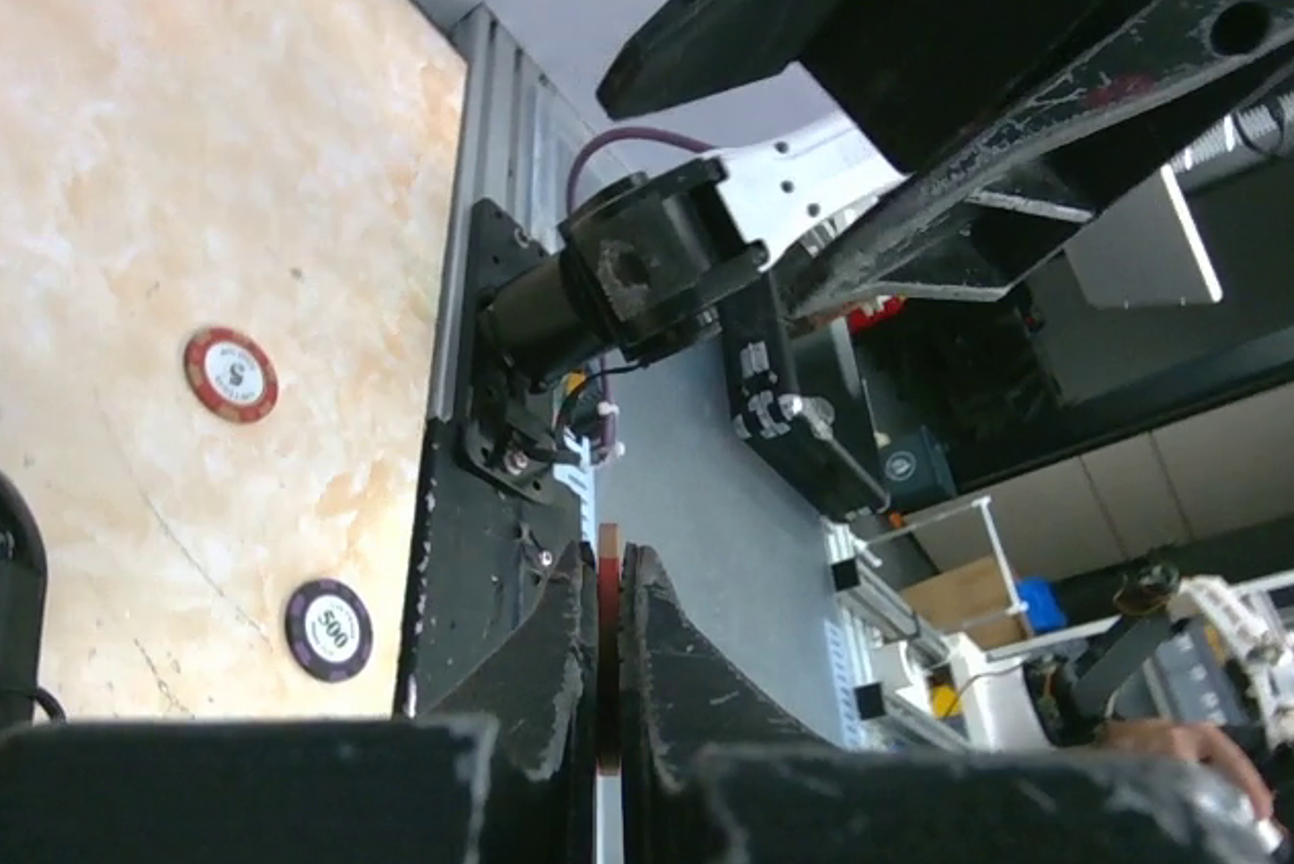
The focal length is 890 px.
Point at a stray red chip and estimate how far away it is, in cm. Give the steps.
Position in the image: (230, 376)
Opposite edges: (192, 336), (268, 412)
Size in pixels = sqrt((268 - 192)**2 + (412 - 336)**2) = 107 px
Real size ~ 4.0 cm
Distance from the camera = focal length * real size / size in pixels = 890 * 4.0 / 107 = 33.3 cm
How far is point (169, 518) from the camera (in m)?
0.304
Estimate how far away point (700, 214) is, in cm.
43.3
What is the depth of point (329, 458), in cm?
37.8
